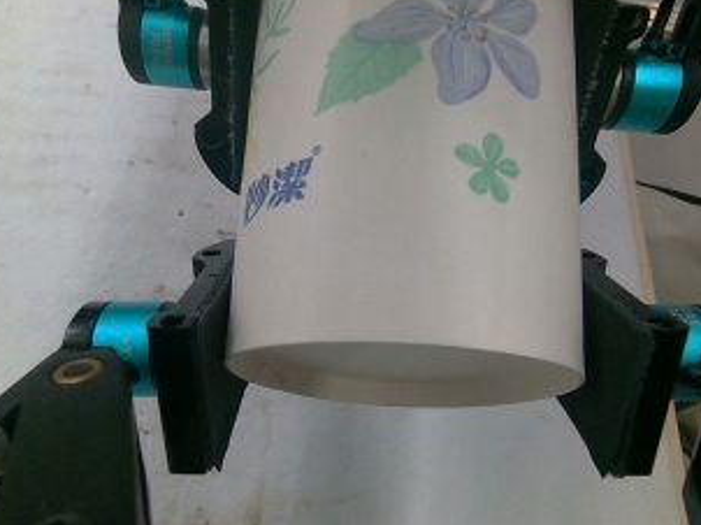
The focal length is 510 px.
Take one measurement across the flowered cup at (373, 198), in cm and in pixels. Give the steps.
Actual size ≈ 4.3 cm
Endpoints: (242, 198), (576, 198)
Size in the image = 576 − 242 = 334 px
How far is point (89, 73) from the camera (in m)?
0.21
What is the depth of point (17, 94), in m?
0.21
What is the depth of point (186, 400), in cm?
6.6
